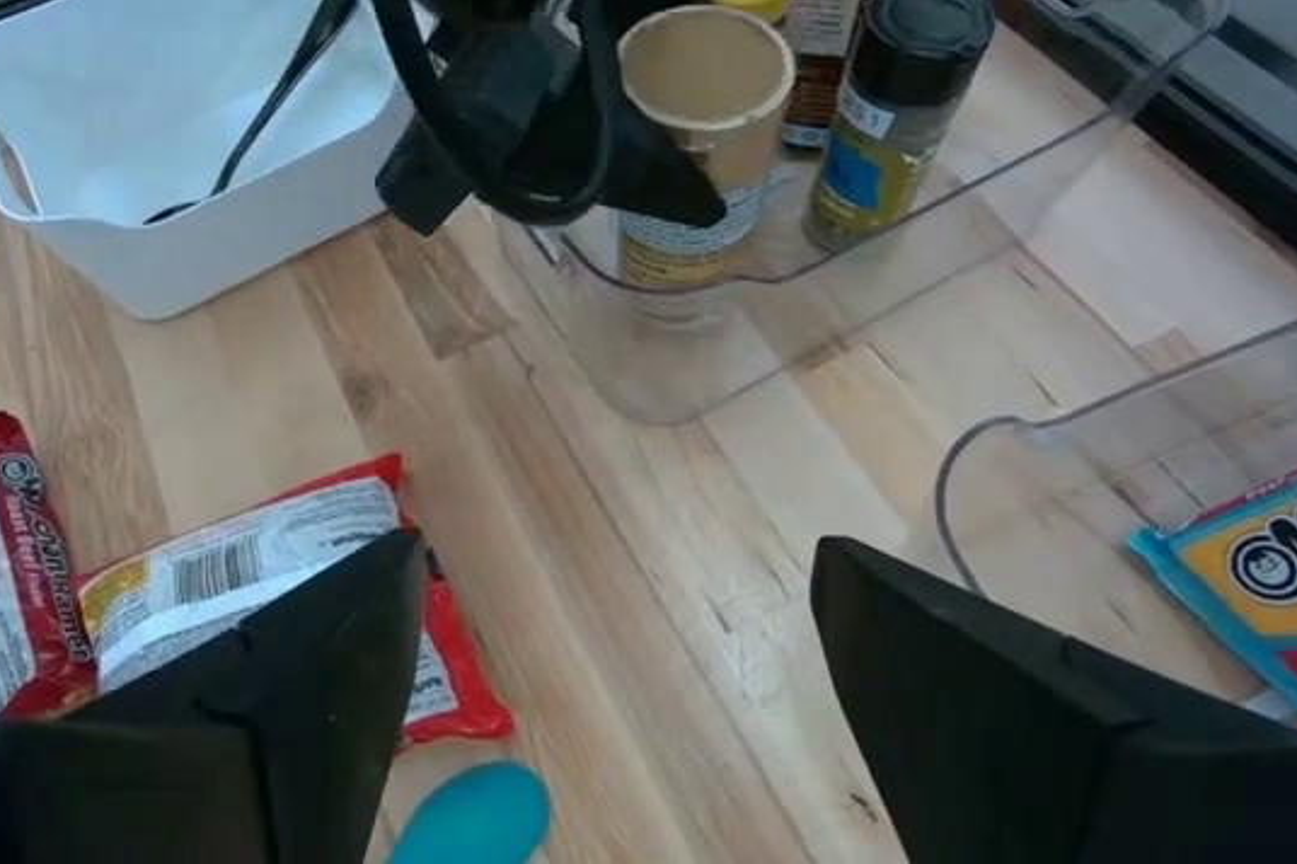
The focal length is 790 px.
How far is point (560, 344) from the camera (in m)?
0.355
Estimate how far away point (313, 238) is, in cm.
38.4
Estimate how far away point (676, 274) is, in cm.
29.3
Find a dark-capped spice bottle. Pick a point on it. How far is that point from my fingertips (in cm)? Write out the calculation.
Where the fingertips would meet: pixel (625, 565), depth ~ 10.9 cm
Dark-capped spice bottle: pixel (927, 30), depth ~ 27.0 cm
Forward = object depth - fingertip depth = 27.0 - 10.9 = 16.1 cm
Right of the fingertips ~ 12.1 cm
Down from the fingertips ~ -15.8 cm
Total distance = sqrt(forward**2 + right**2 + down**2) = sqrt(16.1**2 + 12.1**2 + (-15.8)**2) = 25.6 cm
